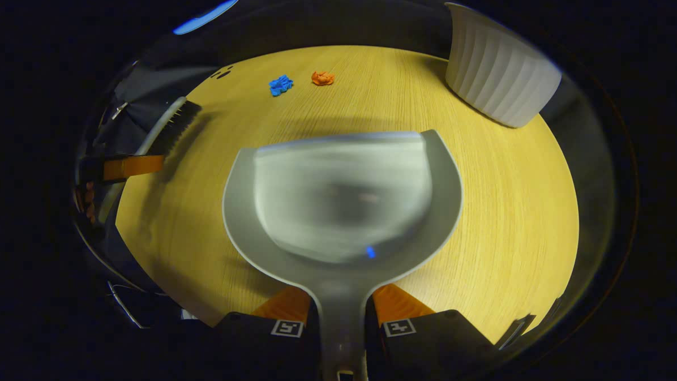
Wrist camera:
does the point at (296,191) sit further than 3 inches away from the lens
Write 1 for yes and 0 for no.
1
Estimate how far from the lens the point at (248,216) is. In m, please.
0.16 meters
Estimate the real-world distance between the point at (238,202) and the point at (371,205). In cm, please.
13 centimeters
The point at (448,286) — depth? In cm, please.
12 centimeters
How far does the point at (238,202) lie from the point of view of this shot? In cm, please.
16 centimeters
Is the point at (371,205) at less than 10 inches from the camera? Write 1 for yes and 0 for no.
1
